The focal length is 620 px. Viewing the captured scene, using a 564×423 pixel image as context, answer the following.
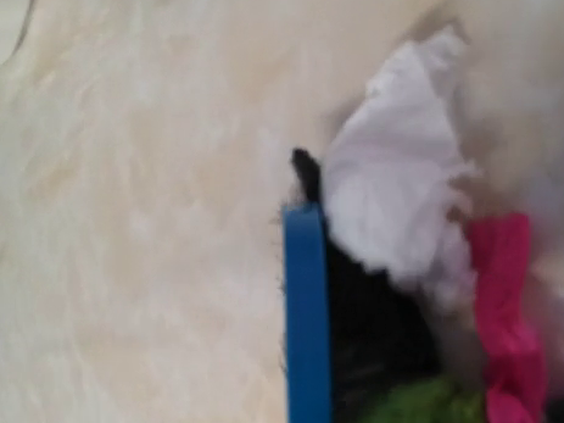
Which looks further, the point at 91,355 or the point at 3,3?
the point at 91,355

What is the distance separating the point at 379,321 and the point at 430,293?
14mm

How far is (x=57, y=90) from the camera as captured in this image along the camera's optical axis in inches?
10.70

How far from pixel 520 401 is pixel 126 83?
179 mm

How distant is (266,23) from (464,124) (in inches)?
2.76

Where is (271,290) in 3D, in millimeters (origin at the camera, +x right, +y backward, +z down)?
(-3, -194, 25)

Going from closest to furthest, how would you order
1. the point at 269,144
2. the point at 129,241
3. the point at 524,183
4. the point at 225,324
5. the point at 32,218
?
1. the point at 524,183
2. the point at 269,144
3. the point at 225,324
4. the point at 129,241
5. the point at 32,218

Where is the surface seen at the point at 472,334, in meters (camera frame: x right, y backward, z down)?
(0.047, -0.147, 0.030)

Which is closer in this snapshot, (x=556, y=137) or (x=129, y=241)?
(x=556, y=137)

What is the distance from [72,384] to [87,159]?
0.122 meters

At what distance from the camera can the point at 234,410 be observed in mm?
216

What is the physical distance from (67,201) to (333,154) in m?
0.172

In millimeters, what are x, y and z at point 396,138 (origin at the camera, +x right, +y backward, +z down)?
(27, -145, -17)

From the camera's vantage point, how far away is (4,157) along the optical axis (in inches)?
12.76

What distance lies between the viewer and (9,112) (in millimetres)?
312

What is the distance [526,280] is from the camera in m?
0.136

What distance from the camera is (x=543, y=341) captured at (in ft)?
0.442

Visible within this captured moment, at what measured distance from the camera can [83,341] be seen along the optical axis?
28.9 centimetres

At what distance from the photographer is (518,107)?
13.2 centimetres

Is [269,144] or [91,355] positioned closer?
[269,144]

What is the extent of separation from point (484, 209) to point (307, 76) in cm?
6.3

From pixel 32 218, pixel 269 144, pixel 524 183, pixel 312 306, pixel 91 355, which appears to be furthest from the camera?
pixel 32 218

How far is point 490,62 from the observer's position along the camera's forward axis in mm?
135
